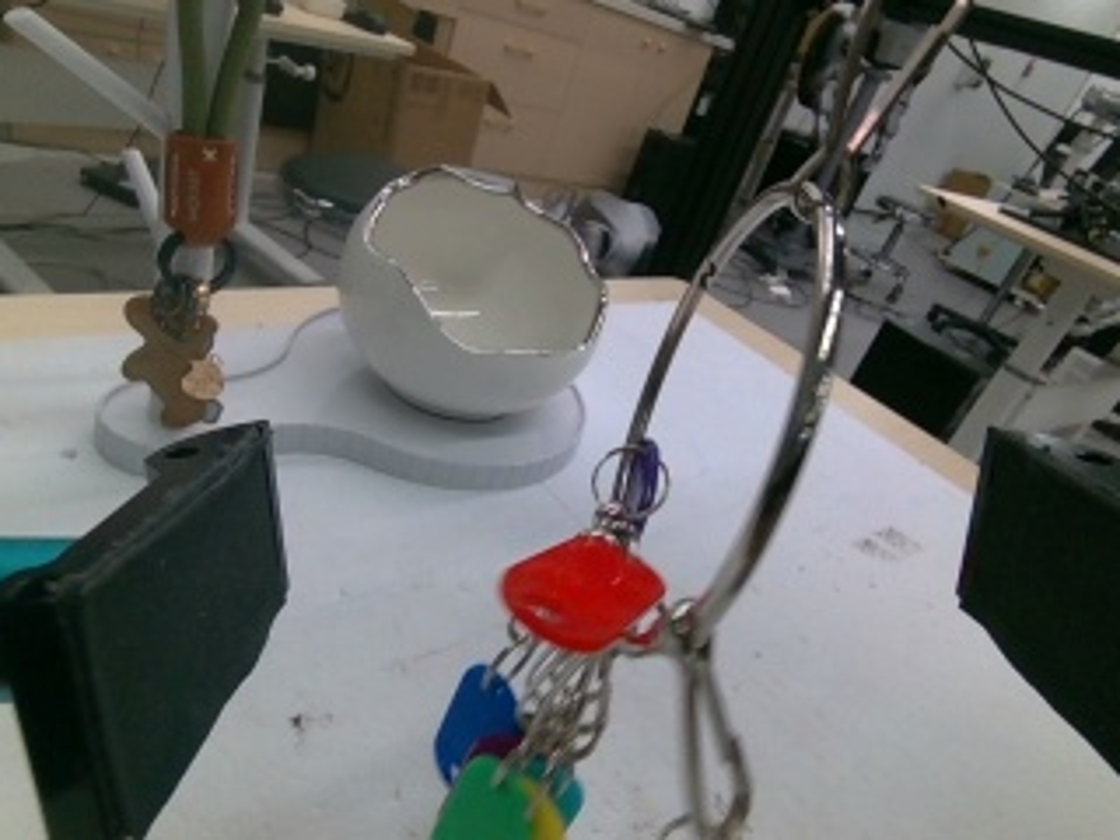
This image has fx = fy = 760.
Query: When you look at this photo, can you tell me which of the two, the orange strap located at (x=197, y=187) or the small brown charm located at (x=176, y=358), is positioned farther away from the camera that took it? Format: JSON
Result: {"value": "small brown charm"}
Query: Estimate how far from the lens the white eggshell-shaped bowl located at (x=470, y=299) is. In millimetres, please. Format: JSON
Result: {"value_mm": 439}
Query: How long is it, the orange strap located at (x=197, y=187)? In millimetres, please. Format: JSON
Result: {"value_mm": 35}
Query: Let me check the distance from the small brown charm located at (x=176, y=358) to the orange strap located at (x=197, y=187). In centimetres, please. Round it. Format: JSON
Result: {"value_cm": 7}
